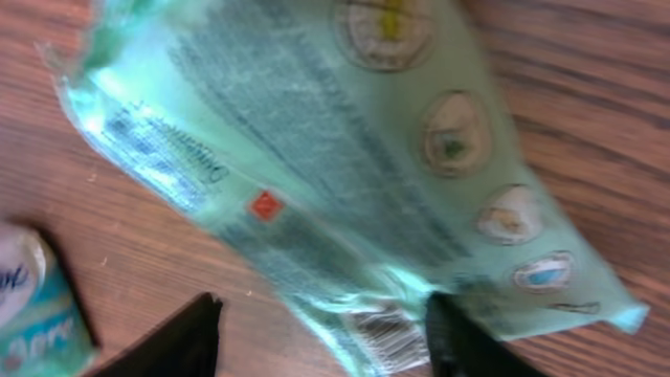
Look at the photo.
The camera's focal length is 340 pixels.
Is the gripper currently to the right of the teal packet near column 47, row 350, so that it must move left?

yes

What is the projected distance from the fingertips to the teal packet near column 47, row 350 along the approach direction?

20 millimeters ahead.

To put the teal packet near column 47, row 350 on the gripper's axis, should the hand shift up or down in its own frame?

Move the gripper down.

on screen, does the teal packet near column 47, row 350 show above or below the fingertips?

The teal packet near column 47, row 350 appears below the fingertips in the photo.

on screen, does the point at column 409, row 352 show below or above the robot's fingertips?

In the shot, the point at column 409, row 352 is below the robot's fingertips.

